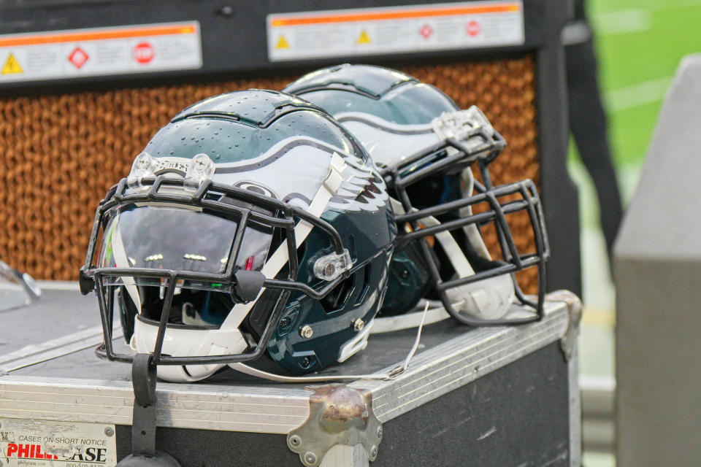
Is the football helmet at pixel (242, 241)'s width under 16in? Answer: Yes
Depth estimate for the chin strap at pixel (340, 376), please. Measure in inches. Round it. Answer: About 55in
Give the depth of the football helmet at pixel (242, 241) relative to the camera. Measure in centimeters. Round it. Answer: About 135cm
